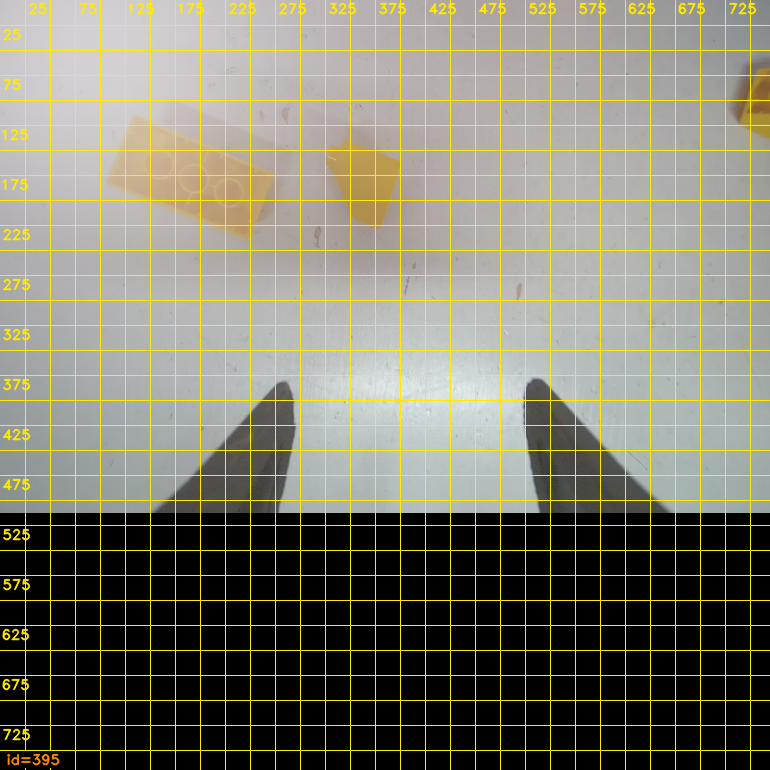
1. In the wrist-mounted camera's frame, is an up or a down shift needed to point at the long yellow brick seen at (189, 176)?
Up, toward the long yellow brick seen at (189, 176).
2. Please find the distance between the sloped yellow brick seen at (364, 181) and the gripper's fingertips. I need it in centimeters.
Looks like 9.0 centimetres.
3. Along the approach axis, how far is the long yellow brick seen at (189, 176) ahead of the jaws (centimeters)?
I'd say 8.1 centimetres.
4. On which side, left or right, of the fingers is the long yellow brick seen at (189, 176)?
left
